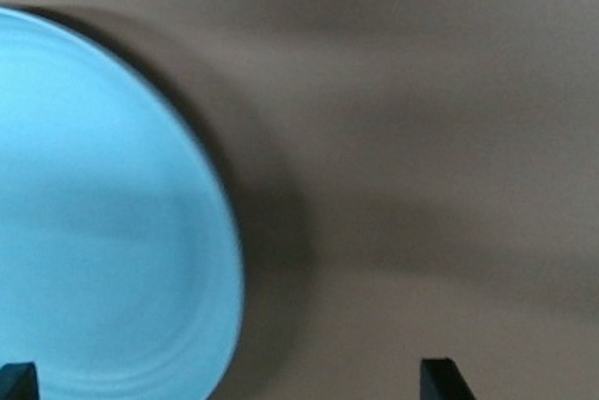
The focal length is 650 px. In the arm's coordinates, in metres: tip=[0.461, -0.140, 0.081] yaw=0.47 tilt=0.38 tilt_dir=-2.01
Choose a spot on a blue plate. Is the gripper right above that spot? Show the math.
Blue plate: pixel (19, 213)
Going straight down, the gripper lands at: (315, 213)
Error right in the picture ≈ -0.132 m
Error up in the picture ≈ -0.017 m
Picture right, in the arm's axes = (cos(yaw), sin(yaw)) = (cos(0.47), sin(0.47)) = (0.892, 0.453)
Picture up, in the arm's axes = (-sin(yaw), cos(yaw)) = (-0.453, 0.892)
Move = error right × picture right + error up × picture up = -0.132 × (0.892, 0.453) + (-0.017) × (-0.453, 0.892) = (-0.110, -0.075) m
New position = tip + move = (0.461, -0.140) + (-0.110, -0.075) = (0.351, -0.215) m
Length of the move = √((-0.110)² + (-0.075)²) = 0.133 m
Lined up (within 0.02 m)? 0.133 ≥ 0.02, so no
